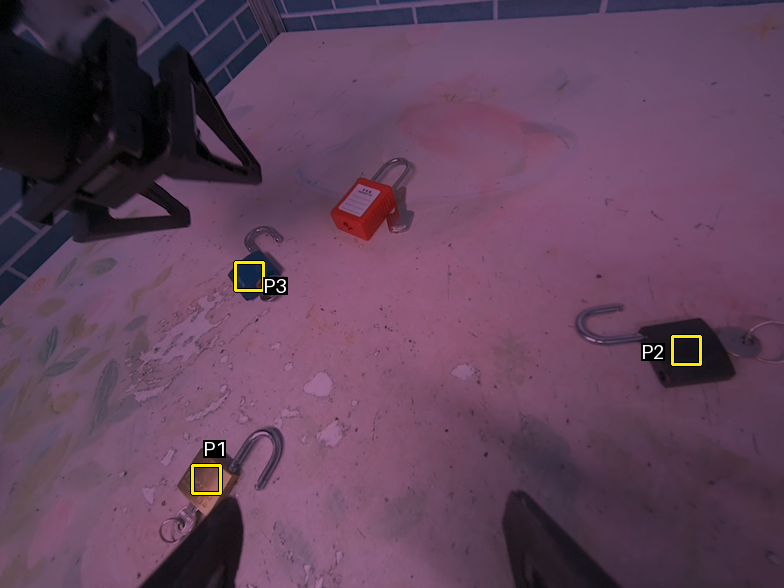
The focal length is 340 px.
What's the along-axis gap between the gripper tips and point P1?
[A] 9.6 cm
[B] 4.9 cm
A

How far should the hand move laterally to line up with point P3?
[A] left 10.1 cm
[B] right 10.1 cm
A

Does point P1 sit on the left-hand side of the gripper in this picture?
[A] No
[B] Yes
B

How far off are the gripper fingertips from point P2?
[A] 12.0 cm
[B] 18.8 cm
B

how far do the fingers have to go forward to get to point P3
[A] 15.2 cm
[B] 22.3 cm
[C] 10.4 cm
B

